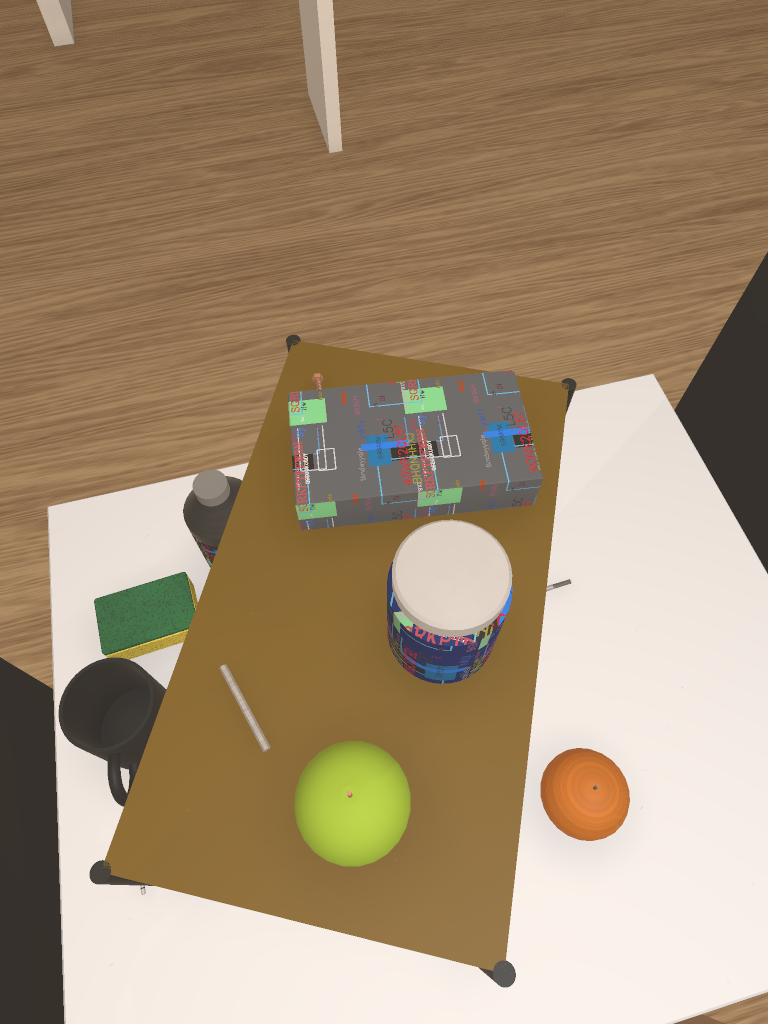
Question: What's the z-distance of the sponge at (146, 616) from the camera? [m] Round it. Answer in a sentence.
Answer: The range from the camera to the sponge at (146, 616) is 0.66 metres.

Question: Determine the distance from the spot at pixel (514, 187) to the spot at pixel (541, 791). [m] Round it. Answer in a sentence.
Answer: From the spot at pixel (514, 187) to the spot at pixel (541, 791) it is 2.06 metres.

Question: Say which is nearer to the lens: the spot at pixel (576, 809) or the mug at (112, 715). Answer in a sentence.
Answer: When the spot at pixel (576, 809) and the mug at (112, 715) are compared by distance to the camera, the closer is the spot at pixel (576, 809).

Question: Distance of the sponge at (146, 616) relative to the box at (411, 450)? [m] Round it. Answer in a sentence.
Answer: The distance of the box at (411, 450) from the sponge at (146, 616) is about 0.32 metres.

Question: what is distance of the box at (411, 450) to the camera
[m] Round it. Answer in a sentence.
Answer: In this image, the depth of the box at (411, 450) is roughly 0.49 metres.

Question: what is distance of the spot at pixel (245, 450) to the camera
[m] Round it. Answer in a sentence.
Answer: Measured from the camera, the spot at pixel (245, 450) is 1.72 metres away.

